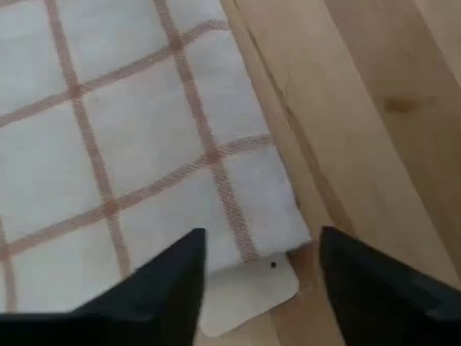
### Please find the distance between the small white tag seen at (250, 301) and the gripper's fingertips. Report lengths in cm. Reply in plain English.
Right now, the small white tag seen at (250, 301) is 5.8 centimeters from the gripper tips.

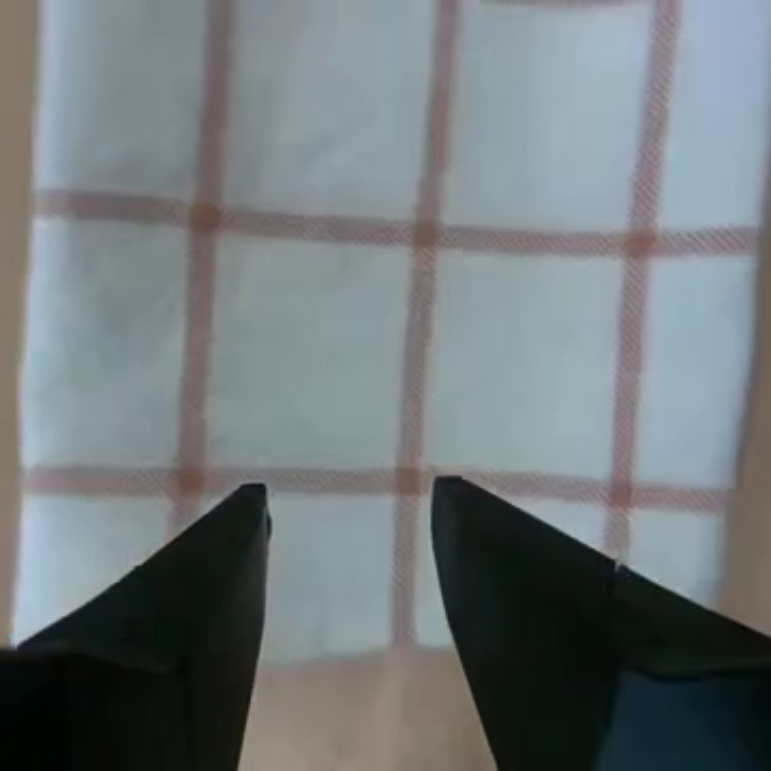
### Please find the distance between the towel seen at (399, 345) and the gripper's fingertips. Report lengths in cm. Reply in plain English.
Right now, the towel seen at (399, 345) is 8.7 centimeters from the gripper tips.

